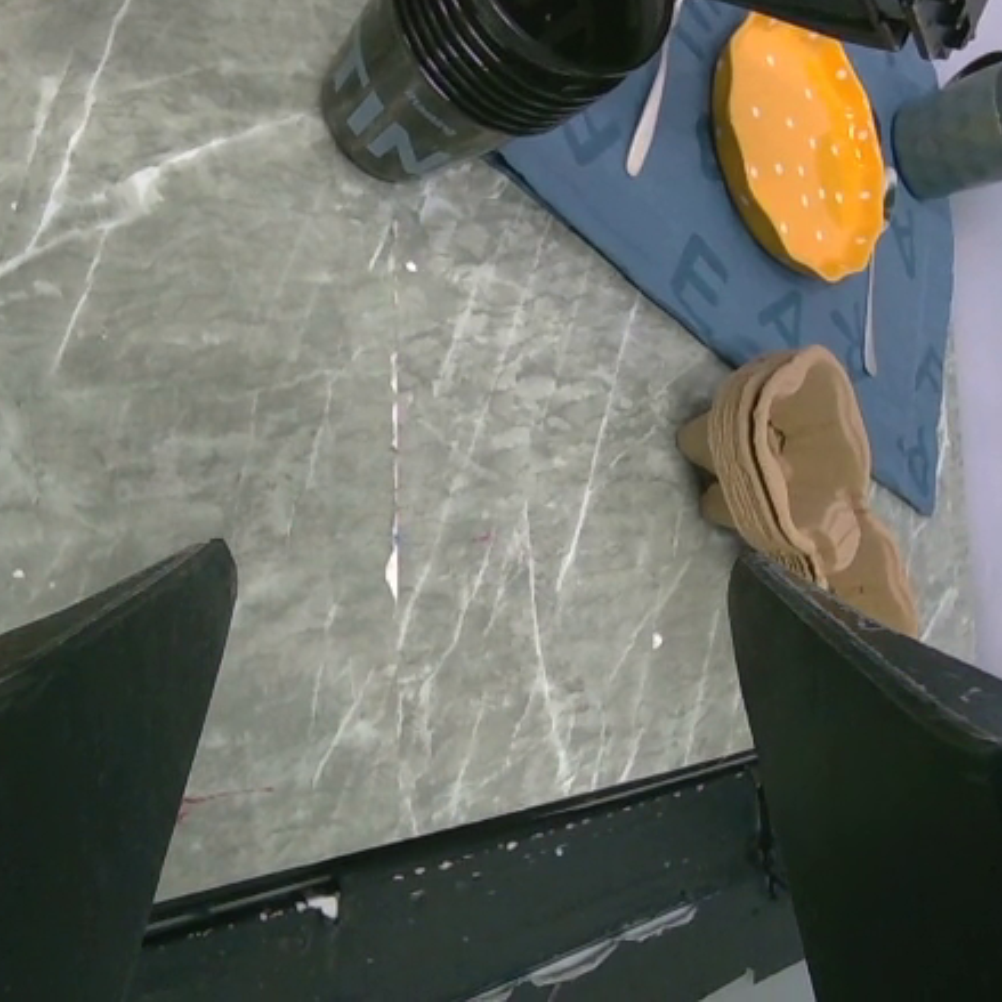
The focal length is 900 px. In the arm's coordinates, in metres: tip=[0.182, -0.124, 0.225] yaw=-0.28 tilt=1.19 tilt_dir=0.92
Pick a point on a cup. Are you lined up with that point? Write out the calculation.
Cup: at (457, 49)
Where the gripper would land if lowered straight down: (76, 579)
Offset right in the image ≈ 0.074 m
Offset up in the image ≈ 0.180 m
Image right, in the arm's axes = (cos(yaw), sin(yaw)) = (cos(-0.28), sin(-0.28)) = (0.961, -0.276)
Image up, in the arm's axes = (-sin(yaw), cos(yaw)) = (0.276, 0.961)
Move = offset right × image right + offset up × image up = 0.074 × (0.961, -0.276) + 0.180 × (0.276, 0.961) = (0.121, 0.153) m
Goal = tip + move = (0.182, -0.124) + (0.121, 0.153) = (0.303, 0.029) m
Distance to move = √(0.121² + 0.153²) = 0.195 m
Lined up (within 0.02 m)? 0.195 ≥ 0.02, so no
